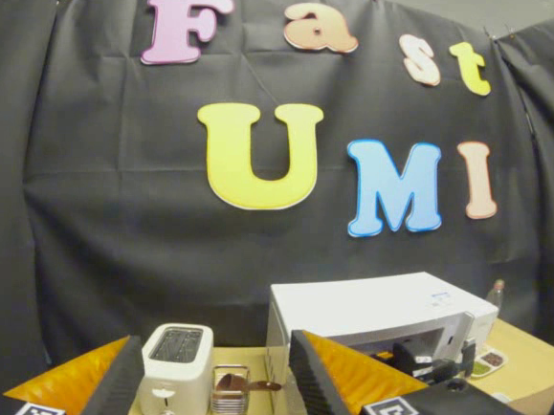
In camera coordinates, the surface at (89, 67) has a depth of 70 centimeters.
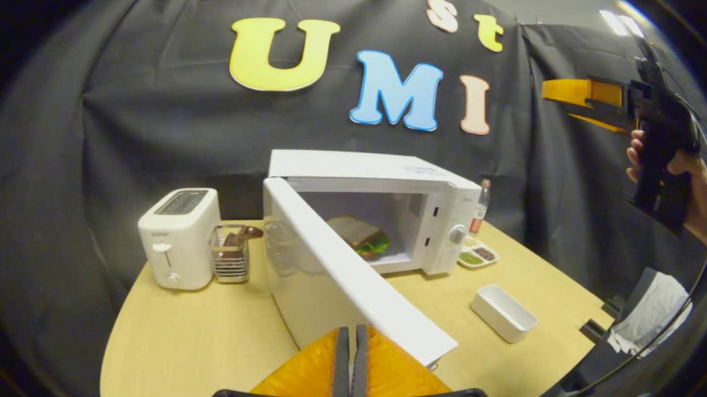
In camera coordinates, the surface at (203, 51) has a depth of 54 centimeters.
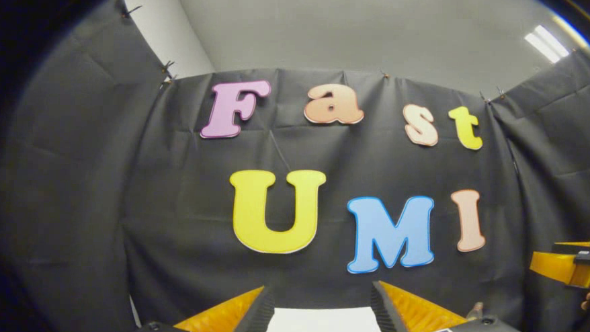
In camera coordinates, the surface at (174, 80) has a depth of 99 centimeters.
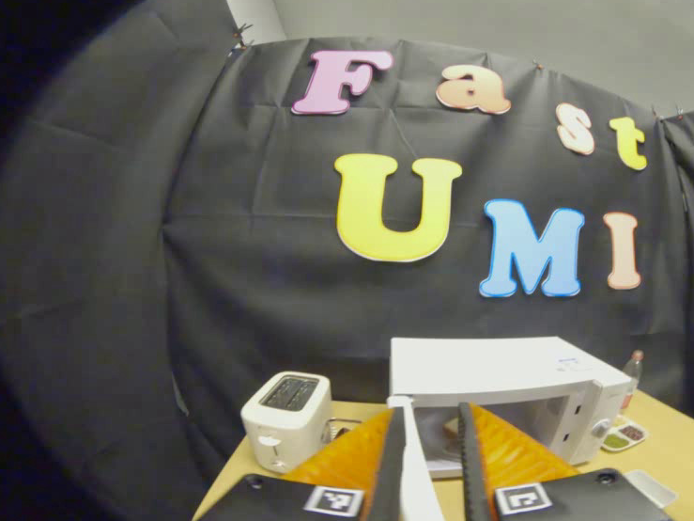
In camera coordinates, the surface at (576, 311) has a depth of 75 centimeters.
